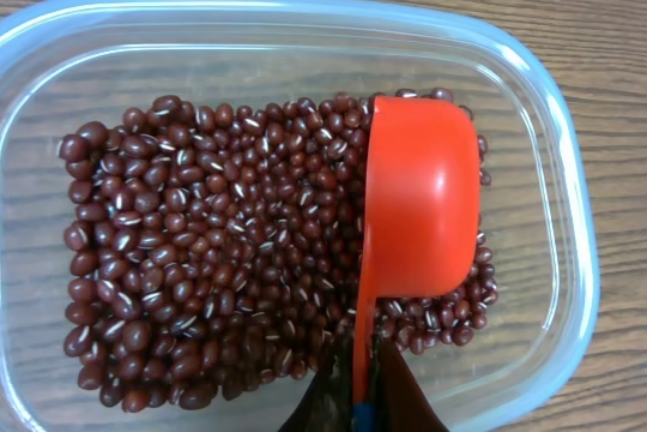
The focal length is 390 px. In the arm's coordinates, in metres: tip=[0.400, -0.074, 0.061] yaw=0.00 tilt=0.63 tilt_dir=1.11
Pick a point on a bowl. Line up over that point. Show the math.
Bowl: at (90, 55)
Where the gripper would land: (337, 331)
Gap right in the image ~ -0.093 m
Gap up in the image ~ 0.103 m
Image right, in the arm's axes = (cos(yaw), sin(yaw)) = (cos(0.00), sin(0.00)) = (1.000, 0.000)
Image up, in the arm's axes = (-sin(yaw), cos(yaw)) = (0.000, 1.000)
Move = gap right * image right + gap up * image up = -0.093 * (1.000, 0.000) + 0.103 * (0.000, 1.000) = (-0.093, 0.103) m
New position = tip + move = (0.400, -0.074) + (-0.093, 0.103) = (0.307, 0.029) m
Distance to move = sqrt((-0.093)**2 + 0.103**2) = 0.139 m
Already lined up (within 0.02 m)? 0.139 >= 0.02, so no
